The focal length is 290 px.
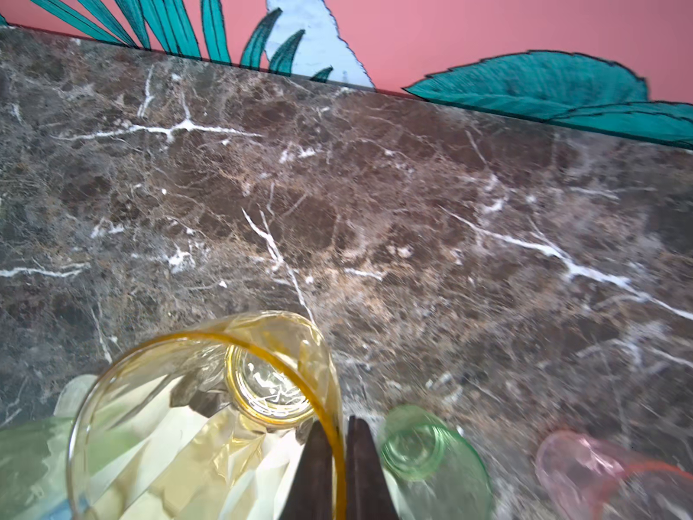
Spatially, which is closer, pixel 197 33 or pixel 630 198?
pixel 630 198

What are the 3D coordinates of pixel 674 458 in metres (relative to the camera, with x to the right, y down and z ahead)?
(0.303, 0.171, 0.276)

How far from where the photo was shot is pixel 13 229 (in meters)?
0.361

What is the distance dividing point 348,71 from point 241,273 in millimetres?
261

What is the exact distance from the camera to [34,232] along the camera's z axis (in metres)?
0.358

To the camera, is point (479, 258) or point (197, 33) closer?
point (479, 258)

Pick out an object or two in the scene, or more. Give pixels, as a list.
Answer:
- short amber glass (202, 418)

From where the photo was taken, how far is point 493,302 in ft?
1.016

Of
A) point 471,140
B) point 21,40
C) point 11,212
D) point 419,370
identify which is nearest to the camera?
point 419,370

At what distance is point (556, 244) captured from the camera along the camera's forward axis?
0.316 m

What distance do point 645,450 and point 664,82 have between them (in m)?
0.319

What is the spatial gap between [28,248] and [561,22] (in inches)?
24.35

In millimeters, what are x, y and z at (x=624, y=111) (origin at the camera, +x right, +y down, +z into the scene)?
(290, -145, 322)

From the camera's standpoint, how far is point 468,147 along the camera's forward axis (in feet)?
1.114

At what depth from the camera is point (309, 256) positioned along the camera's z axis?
330 mm

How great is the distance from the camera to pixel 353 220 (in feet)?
1.095

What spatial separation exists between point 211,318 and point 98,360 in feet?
0.470

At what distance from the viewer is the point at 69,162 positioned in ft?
1.218
